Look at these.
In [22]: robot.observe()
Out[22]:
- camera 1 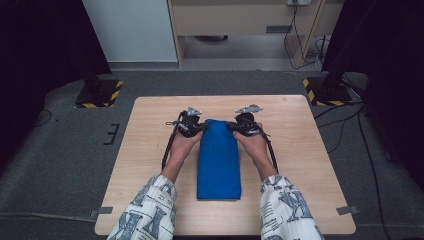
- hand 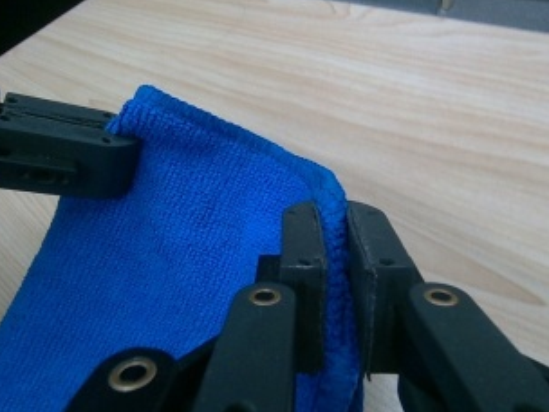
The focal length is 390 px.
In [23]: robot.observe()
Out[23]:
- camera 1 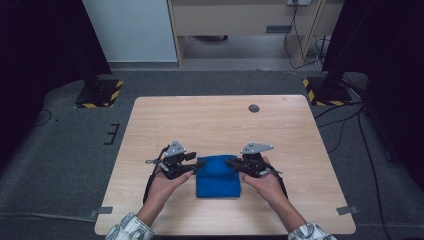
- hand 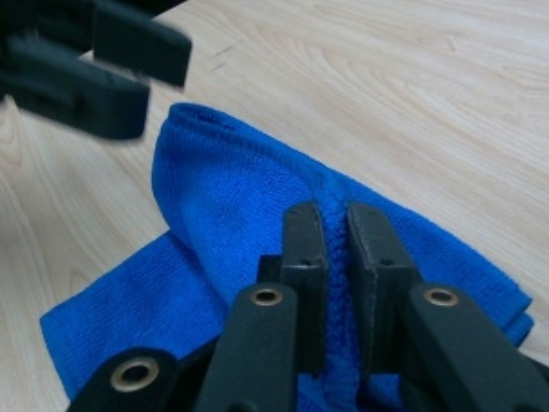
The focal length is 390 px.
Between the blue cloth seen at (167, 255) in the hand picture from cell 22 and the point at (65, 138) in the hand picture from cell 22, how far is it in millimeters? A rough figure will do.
43 mm
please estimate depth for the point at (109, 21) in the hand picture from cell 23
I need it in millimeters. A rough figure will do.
166 mm
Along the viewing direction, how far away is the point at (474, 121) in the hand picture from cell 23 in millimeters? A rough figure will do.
222 mm
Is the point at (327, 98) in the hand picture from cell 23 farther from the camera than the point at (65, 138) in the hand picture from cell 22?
yep
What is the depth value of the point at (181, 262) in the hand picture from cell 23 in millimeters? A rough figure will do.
191 mm
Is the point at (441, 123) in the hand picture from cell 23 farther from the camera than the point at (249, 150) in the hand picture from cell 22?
yep
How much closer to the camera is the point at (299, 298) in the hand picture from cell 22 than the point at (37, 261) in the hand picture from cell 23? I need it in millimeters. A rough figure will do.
163 mm
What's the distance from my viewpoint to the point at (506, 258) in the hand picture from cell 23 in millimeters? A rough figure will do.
164 mm
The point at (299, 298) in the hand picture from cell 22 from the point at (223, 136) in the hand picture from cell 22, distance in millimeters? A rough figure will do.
68 mm
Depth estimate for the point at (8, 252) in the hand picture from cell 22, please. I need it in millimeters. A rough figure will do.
239 mm
